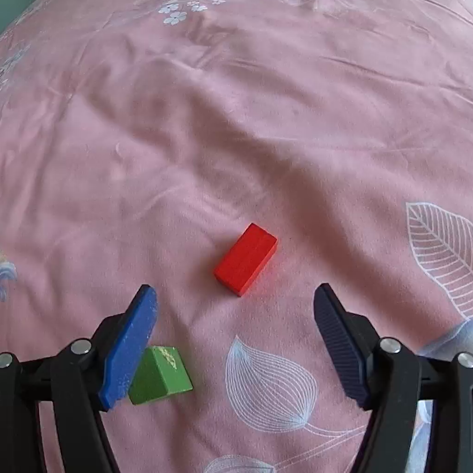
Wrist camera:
1. What is the distance between the camera and the pink floral bed cover? Measure in mm. Just the number.
229
2. The red block — how wide is it in reality? Measure in mm. Just the number.
22
3. Looking at this picture, how long is the red block? Measure in mm. Just the number.
40
